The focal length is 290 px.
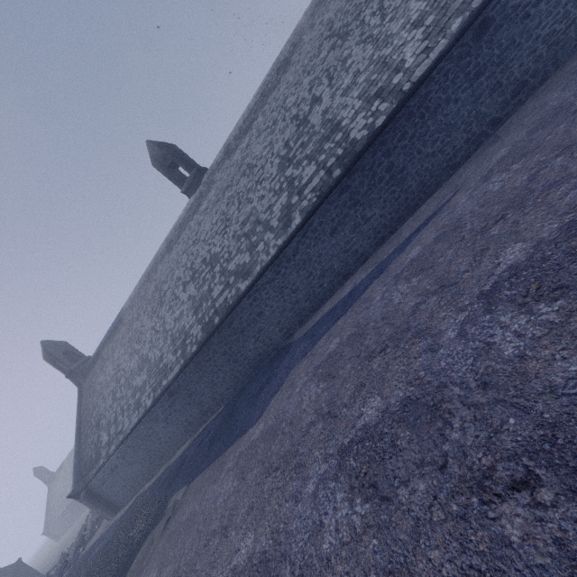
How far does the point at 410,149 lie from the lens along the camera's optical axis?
9547 mm

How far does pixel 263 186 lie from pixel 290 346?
723 centimetres

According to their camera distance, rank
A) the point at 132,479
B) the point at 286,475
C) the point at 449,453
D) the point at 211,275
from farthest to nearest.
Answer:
the point at 132,479 > the point at 211,275 > the point at 286,475 > the point at 449,453

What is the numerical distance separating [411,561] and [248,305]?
1040cm

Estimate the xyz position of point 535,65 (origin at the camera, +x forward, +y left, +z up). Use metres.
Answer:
(8.32, -7.14, 6.44)

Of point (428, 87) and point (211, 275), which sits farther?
point (211, 275)

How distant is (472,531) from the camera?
2518 mm

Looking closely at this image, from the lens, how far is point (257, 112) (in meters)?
15.2

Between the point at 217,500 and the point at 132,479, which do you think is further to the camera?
the point at 132,479

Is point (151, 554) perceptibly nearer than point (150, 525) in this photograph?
Yes

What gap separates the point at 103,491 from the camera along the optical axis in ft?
62.9

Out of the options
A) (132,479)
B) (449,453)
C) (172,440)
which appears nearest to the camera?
(449,453)

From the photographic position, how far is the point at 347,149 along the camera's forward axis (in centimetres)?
1003

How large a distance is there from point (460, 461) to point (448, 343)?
1.76 metres

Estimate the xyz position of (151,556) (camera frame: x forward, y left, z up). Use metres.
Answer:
(8.52, 4.04, -7.92)

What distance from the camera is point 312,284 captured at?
38.5ft

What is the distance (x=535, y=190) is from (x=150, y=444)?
20.1 metres

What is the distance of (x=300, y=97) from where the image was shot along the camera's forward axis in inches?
500

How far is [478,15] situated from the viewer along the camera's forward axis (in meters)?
8.03

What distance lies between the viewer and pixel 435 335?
4.73 metres

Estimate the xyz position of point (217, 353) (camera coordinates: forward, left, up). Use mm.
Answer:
(13727, 3367, -3110)

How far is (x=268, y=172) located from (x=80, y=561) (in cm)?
2448

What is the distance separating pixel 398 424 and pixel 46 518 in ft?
271
